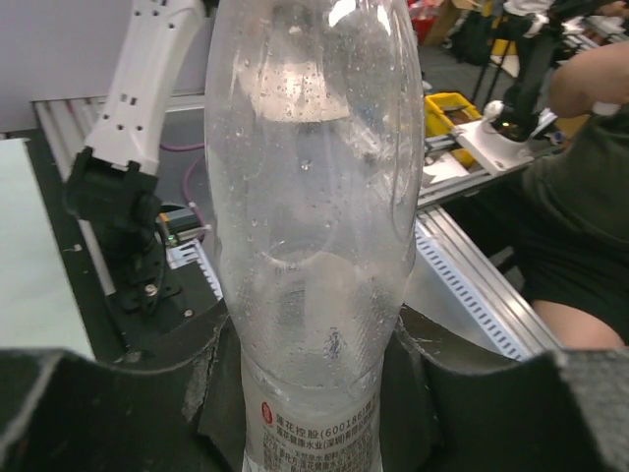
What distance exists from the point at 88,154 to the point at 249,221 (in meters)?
0.381

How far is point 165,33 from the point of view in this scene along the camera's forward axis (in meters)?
0.384

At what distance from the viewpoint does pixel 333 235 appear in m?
0.081

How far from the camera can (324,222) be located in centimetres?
8.0

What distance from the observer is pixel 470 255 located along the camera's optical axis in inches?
27.48

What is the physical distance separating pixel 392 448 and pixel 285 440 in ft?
0.096

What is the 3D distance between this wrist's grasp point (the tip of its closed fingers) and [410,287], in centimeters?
49.1

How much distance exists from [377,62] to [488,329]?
61.3cm

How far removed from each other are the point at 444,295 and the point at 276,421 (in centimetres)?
57.7

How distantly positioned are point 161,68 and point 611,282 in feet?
2.893

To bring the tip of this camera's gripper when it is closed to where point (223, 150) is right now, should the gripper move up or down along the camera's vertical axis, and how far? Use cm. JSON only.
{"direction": "up", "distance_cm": 3.7}

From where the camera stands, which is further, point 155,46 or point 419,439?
point 155,46

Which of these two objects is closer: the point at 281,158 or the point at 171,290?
the point at 281,158

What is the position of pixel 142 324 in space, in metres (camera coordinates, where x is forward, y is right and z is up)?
(0.448, -0.206, -0.100)

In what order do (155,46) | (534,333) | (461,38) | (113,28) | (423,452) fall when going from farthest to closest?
(461,38) > (534,333) > (113,28) > (155,46) > (423,452)

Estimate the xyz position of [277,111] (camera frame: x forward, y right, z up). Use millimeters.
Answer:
(79, -8, 26)

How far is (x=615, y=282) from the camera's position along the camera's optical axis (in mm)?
764

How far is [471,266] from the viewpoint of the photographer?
680mm

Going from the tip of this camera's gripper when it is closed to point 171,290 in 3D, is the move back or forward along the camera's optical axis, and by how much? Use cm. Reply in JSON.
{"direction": "forward", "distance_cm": 32.9}

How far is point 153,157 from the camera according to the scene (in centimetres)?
40.7

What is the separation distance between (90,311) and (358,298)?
463mm

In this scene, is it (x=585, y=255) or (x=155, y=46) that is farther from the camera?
(x=585, y=255)

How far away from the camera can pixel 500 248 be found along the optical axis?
3.179 feet

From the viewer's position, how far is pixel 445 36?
11.008ft

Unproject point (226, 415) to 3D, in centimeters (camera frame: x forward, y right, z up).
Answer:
(9.3, -2.2, -4.3)

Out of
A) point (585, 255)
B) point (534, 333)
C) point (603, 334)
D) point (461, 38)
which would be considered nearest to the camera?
point (534, 333)

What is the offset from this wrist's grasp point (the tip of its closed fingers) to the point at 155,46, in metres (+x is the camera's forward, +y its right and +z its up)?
(0.235, -0.162, 0.212)
